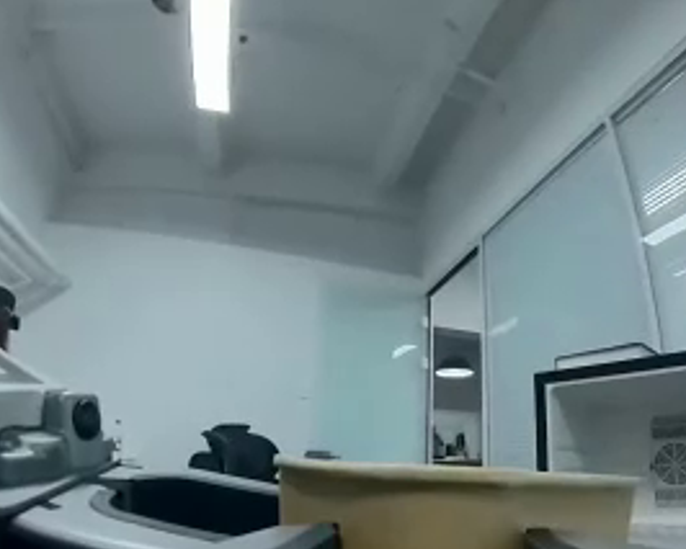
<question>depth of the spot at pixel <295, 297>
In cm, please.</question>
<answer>298.2 cm</answer>
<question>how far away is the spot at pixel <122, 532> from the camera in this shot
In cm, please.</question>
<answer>10.3 cm</answer>
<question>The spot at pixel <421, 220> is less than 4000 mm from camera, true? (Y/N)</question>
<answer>Y</answer>
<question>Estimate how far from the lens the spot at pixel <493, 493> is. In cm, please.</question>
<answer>7.9 cm</answer>
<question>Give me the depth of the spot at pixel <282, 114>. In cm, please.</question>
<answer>300.7 cm</answer>
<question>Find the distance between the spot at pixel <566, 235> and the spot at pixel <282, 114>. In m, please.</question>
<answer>2.288 m</answer>
